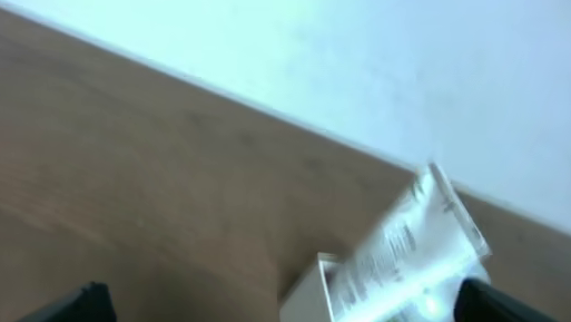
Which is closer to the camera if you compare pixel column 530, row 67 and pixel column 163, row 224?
pixel column 163, row 224
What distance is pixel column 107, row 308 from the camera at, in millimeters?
93
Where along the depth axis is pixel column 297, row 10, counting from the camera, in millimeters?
541
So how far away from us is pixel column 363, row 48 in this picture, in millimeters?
568
